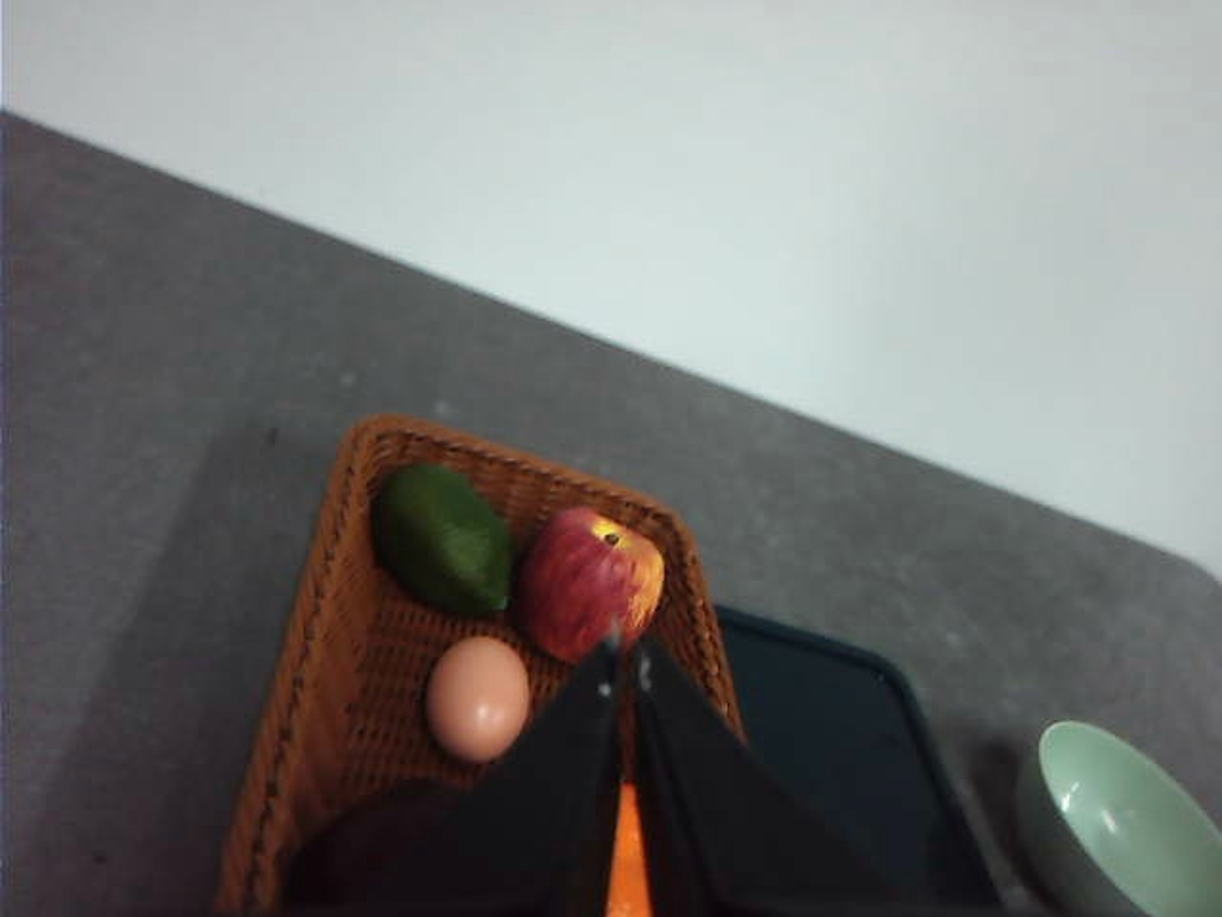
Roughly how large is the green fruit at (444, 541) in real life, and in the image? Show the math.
Physical span ≈ 8.2 cm
Edge pixels: (386, 483), (507, 605)
Span in pixels = √((507 - 386)² + (605 - 483)²) = 172 px
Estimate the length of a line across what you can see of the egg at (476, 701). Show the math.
Physical span ≈ 5.3 cm
Edge pixels: (457, 758), (497, 640)
Span in pixels = √((497 - 457)² + (758 - 640)²) = 125 px
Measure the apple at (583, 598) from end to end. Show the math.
Physical span ≈ 7.1 cm
Edge pixels: (555, 656), (619, 526)
Span in pixels = √((619 - 555)² + (656 - 526)²) = 145 px
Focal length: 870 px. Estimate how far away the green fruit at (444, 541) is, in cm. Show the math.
Depth = focal length · physical span / span in pixels = 870 · 8.2 / 172 = 41.5 cm
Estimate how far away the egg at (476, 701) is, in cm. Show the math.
Depth = focal length · physical span / span in pixels = 870 · 5.3 / 125 = 36.9 cm
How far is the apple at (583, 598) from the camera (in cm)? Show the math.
Depth = focal length · physical span / span in pixels = 870 · 7.1 / 145 = 42.6 cm
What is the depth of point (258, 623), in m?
0.392
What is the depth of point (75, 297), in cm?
50.5
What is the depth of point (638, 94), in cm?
67.4
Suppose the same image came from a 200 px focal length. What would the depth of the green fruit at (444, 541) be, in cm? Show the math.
Depth = focal length · physical span / span in pixels = 200 · 8.2 / 172 = 9.5 cm
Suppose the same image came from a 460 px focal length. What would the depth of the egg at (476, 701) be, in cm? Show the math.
Depth = focal length · physical span / span in pixels = 460 · 5.3 / 125 = 19.5 cm
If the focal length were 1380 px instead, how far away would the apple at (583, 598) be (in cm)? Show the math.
Depth = focal length · physical span / span in pixels = 1380 · 7.1 / 145 = 67.6 cm
